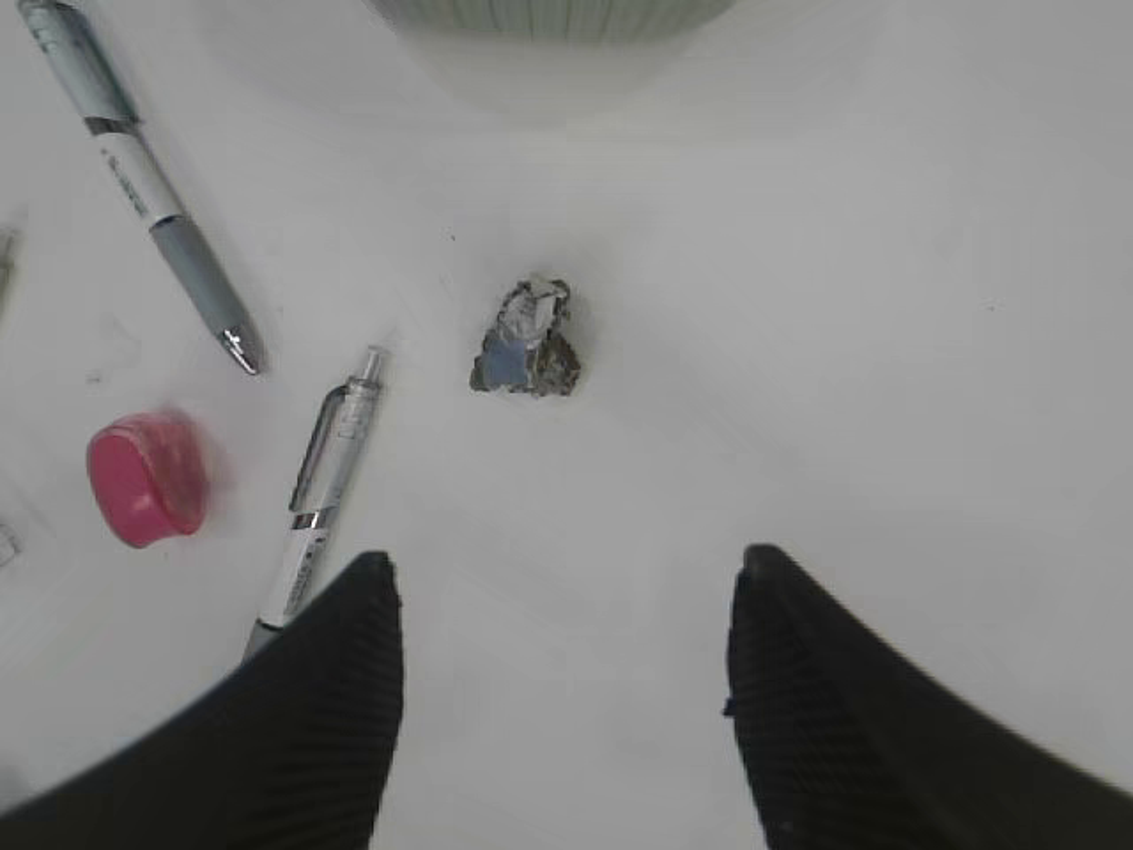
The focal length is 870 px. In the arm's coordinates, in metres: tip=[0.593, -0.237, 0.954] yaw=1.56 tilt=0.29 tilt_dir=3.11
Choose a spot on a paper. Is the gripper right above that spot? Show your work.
Paper: at (526, 342)
Spot straight below the gripper: (548, 399)
Error right in the picture ~ -0.007 m
Error up in the picture ~ 0.022 m
Picture right, in the arm's axes = (cos(yaw), sin(yaw)) = (cos(1.56), sin(1.56)) = (0.011, 1.000)
Picture up, in the arm's axes = (-sin(yaw), cos(yaw)) = (-1.000, 0.011)
Move = error right * picture right + error up * picture up = -0.007 * (0.011, 1.000) + 0.022 * (-1.000, 0.011) = (-0.022, -0.007) m
New position = tip + move = (0.593, -0.237) + (-0.022, -0.007) = (0.571, -0.244) m
Length of the move = sqrt((-0.022)**2 + (-0.007)**2) = 0.023 m
Lined up (within 0.02 m)? 0.023 >= 0.02, so no
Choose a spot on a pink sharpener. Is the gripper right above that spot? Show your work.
Pink sharpener: at (147, 480)
Spot straight below the gripper: (548, 399)
Error right in the picture ~ -0.118 m
Error up in the picture ~ -0.018 m
Picture right, in the arm's axes = (cos(yaw), sin(yaw)) = (cos(1.56), sin(1.56)) = (0.011, 1.000)
Picture up, in the arm's axes = (-sin(yaw), cos(yaw)) = (-1.000, 0.011)
Move = error right * picture right + error up * picture up = -0.118 * (0.011, 1.000) + (-0.018) * (-1.000, 0.011) = (0.017, -0.118) m
New position = tip + move = (0.593, -0.237) + (0.017, -0.118) = (0.610, -0.355) m
Length of the move = sqrt(0.017**2 + (-0.118)**2) = 0.119 m
Lined up (within 0.02 m)? 0.119 >= 0.02, so no
